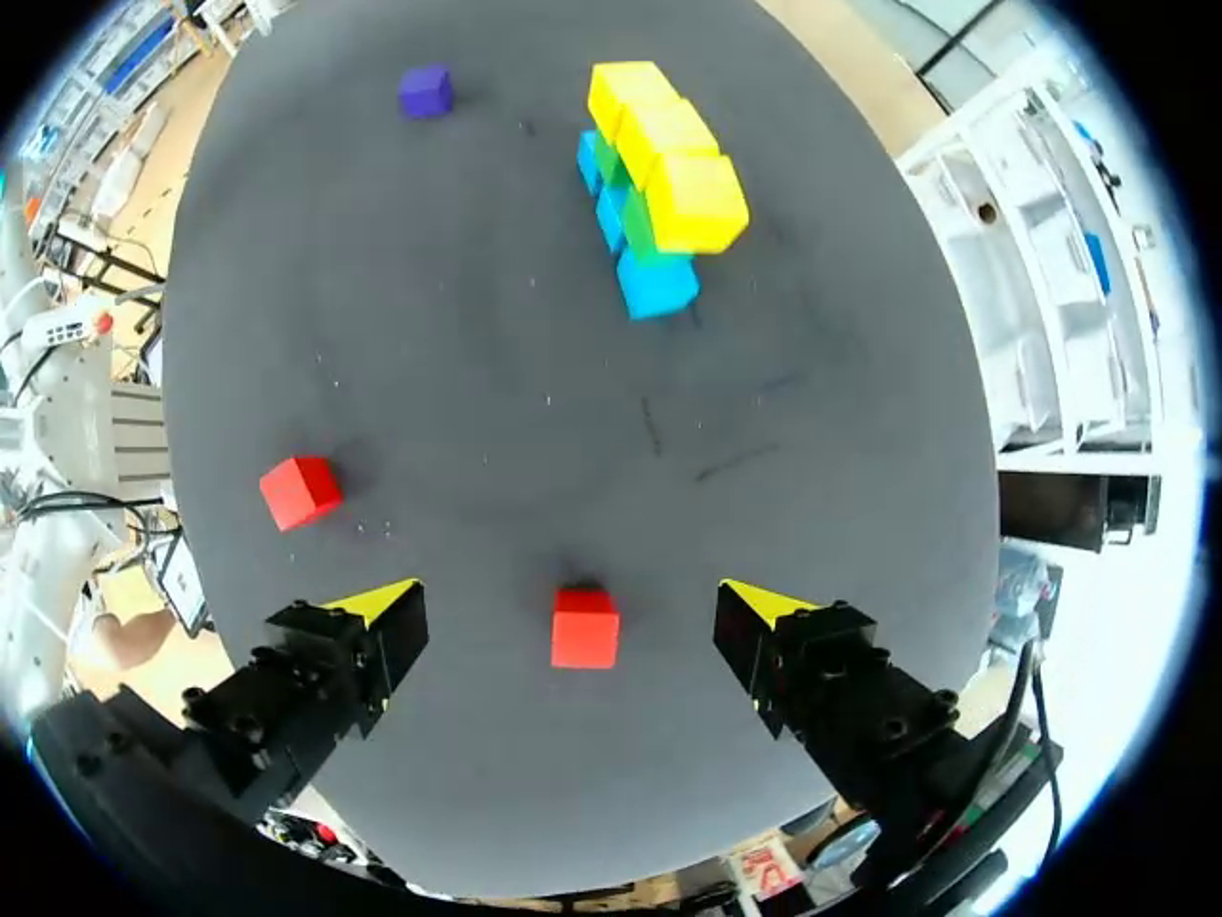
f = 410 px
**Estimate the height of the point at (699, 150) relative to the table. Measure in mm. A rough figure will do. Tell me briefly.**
Relative to the table, the height of the point at (699, 150) is 88 mm.

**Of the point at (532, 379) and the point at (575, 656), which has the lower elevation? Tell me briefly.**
Of the point at (532, 379) and the point at (575, 656), the point at (532, 379) is lower.

